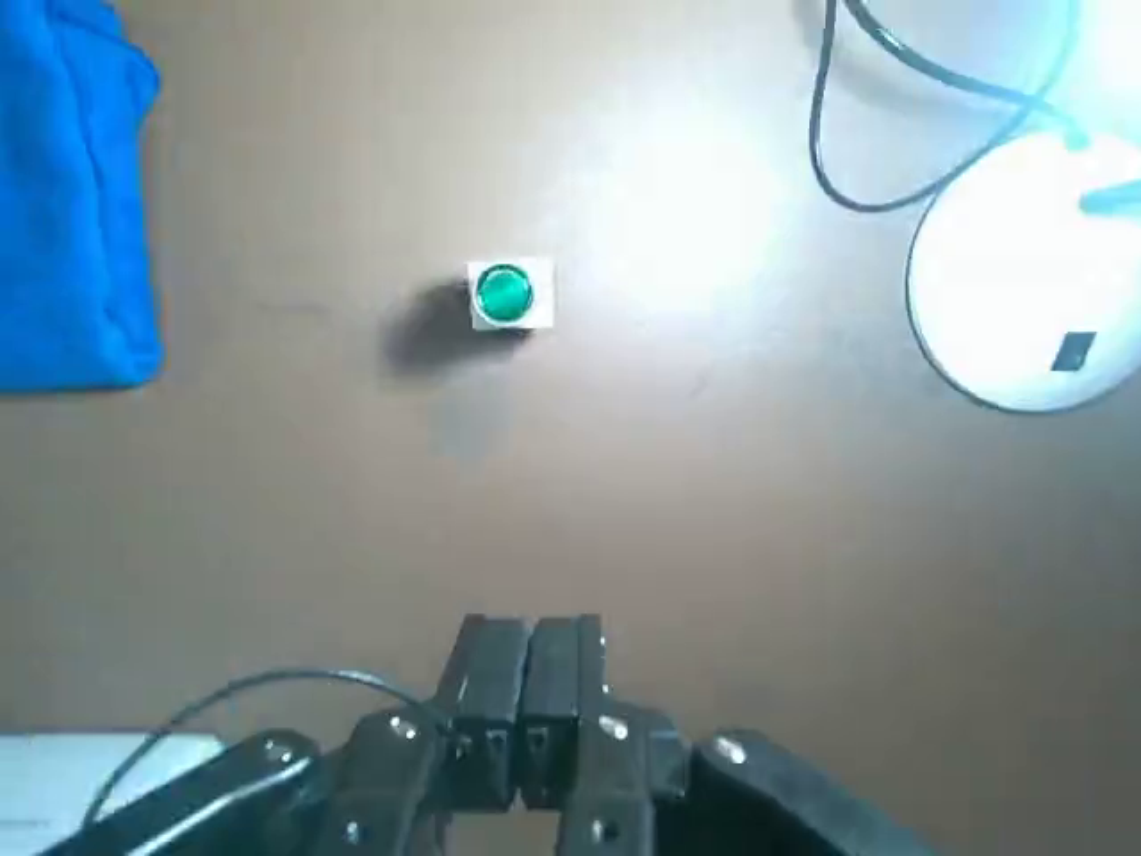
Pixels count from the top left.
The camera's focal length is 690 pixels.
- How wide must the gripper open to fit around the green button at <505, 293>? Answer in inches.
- Just about 0.9 in.
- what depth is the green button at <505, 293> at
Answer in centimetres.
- I'd estimate 27.5 cm.
